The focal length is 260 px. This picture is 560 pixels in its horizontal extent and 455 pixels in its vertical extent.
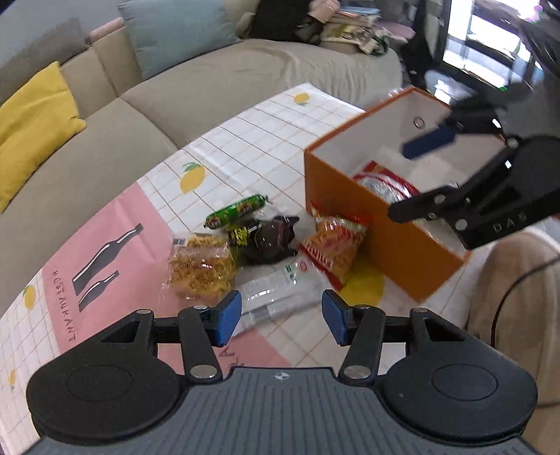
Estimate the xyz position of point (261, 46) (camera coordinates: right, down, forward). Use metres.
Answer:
(-0.074, -0.711, 0.807)

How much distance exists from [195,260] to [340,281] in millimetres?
180

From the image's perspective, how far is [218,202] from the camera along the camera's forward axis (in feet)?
1.35

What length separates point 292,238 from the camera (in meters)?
0.34

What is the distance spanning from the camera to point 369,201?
0.840ft

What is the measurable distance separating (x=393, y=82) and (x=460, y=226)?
3.651 feet

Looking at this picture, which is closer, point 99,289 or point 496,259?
point 496,259

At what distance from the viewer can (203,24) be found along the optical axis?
79.1 cm

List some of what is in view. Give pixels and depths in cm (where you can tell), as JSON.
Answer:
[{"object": "orange box", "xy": [368, 224], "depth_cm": 27.7}, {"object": "clear packet", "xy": [280, 291]}]

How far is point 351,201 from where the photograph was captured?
0.918 ft

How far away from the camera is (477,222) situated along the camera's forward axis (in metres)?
0.10

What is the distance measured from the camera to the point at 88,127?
641 millimetres

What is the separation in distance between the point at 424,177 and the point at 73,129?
99.5 centimetres

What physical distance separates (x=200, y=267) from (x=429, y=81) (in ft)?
7.01

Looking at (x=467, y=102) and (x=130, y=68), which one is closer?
(x=467, y=102)

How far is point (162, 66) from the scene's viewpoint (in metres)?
0.80

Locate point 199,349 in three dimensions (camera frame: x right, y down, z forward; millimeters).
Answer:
(-24, 35, 70)

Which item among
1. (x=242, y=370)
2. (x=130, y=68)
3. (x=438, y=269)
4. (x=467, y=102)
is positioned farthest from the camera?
(x=130, y=68)
